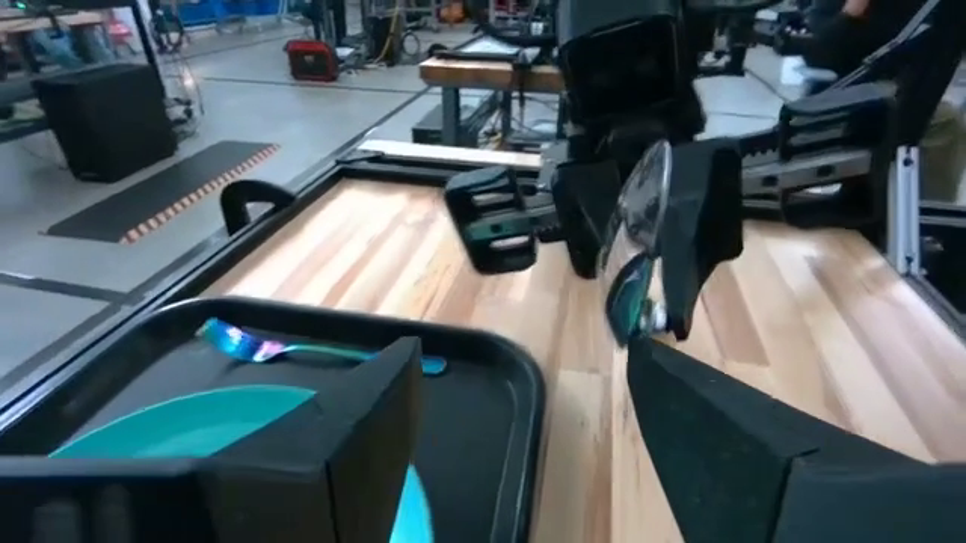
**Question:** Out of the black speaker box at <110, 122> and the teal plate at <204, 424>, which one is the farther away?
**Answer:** black speaker box

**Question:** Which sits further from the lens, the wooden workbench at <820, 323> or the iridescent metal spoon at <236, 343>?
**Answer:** wooden workbench

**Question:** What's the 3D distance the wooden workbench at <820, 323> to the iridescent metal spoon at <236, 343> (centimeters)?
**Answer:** 54.1

